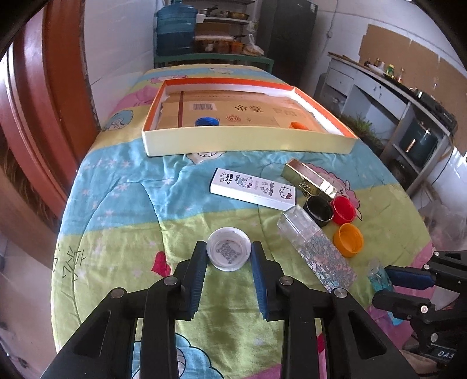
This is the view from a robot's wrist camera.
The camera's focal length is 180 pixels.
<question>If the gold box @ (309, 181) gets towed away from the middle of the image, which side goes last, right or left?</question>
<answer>left</answer>
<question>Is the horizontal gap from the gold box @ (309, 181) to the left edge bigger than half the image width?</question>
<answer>yes</answer>
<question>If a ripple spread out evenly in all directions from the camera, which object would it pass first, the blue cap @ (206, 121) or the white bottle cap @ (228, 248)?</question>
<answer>the white bottle cap</answer>
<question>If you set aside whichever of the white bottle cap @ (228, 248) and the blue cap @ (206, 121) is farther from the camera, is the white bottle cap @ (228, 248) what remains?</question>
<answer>yes</answer>
